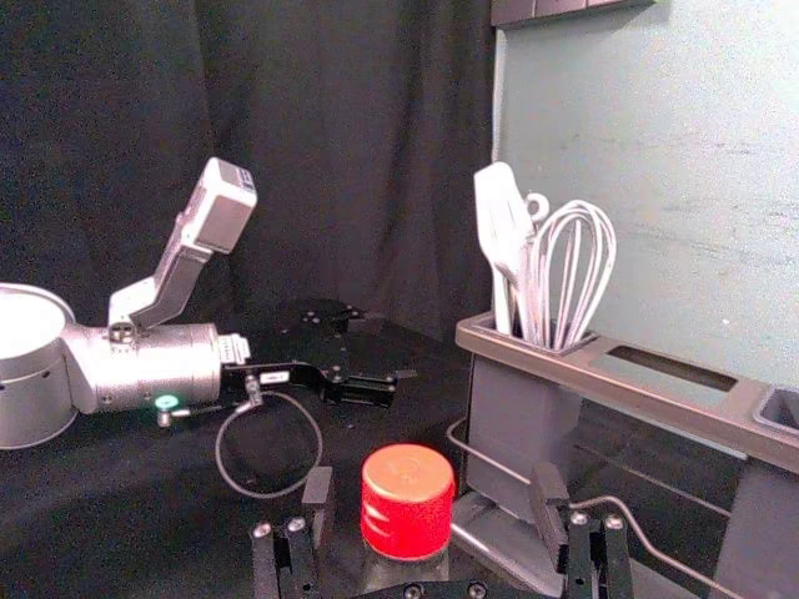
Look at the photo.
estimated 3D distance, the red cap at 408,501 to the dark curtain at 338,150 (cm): 74.9
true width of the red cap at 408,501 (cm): 2.8
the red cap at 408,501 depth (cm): 14.4
